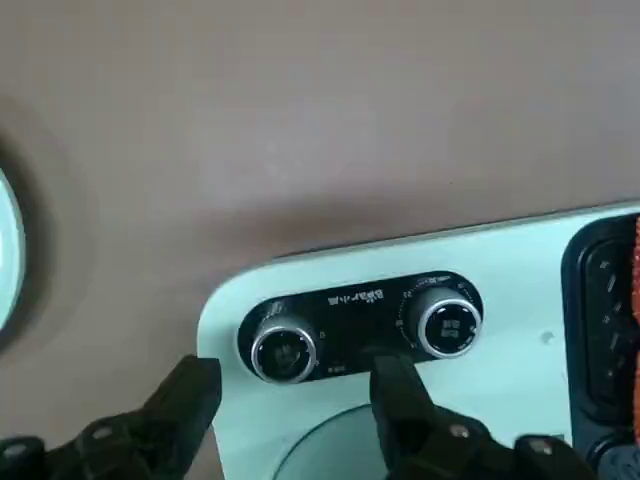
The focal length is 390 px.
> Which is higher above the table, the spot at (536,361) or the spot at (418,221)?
the spot at (536,361)
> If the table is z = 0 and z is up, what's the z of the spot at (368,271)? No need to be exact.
5 cm
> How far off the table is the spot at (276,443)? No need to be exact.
5 cm
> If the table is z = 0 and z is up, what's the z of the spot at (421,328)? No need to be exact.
7 cm
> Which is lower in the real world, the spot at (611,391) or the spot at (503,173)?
the spot at (503,173)
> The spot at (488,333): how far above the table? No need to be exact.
5 cm
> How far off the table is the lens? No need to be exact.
26 cm
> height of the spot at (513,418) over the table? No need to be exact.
5 cm
